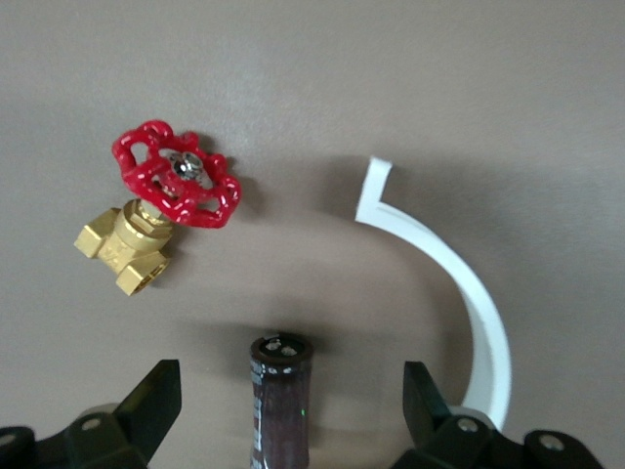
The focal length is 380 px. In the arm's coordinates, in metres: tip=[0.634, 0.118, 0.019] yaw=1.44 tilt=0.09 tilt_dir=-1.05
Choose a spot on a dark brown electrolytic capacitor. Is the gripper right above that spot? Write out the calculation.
Dark brown electrolytic capacitor: at (281, 401)
Going straight down, the gripper lands at: (292, 378)
Offset right in the picture: about -0.006 m
Offset up in the picture: about -0.011 m
Picture right, in the arm's axes = (cos(yaw), sin(yaw)) = (cos(1.44), sin(1.44)) = (0.130, 0.991)
Picture up, in the arm's axes = (-sin(yaw), cos(yaw)) = (-0.991, 0.130)
Move = offset right * picture right + offset up * picture up = -0.006 * (0.130, 0.991) + (-0.011) * (-0.991, 0.130) = (0.010, -0.007) m
New position = tip + move = (0.634, 0.118) + (0.010, -0.007) = (0.644, 0.111) m
Distance to move = sqrt(0.010^2 + (-0.007)^2) = 0.012 m
Lined up (within 0.02 m)? 0.012 < 0.02, so yes
